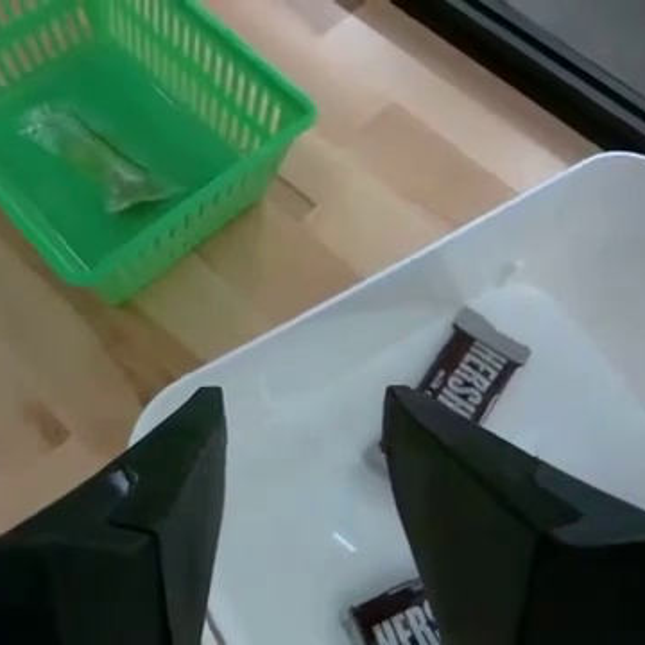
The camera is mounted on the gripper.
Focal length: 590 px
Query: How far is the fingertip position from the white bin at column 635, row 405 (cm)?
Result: 18.5
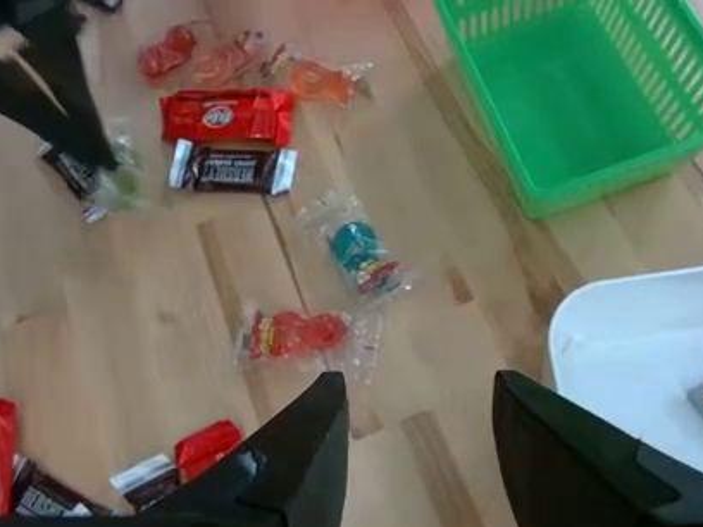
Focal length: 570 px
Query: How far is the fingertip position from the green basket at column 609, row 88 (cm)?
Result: 28.7
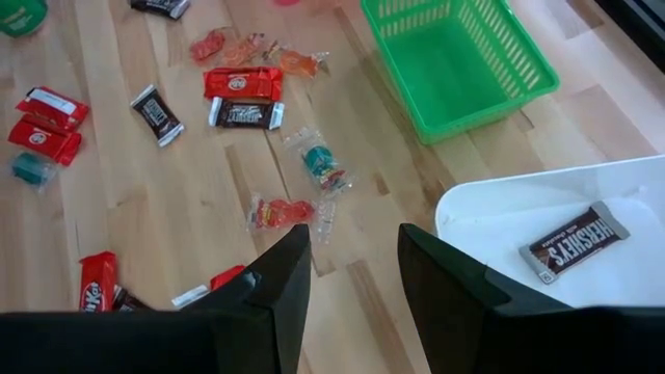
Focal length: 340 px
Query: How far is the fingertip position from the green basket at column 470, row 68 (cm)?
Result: 28.5
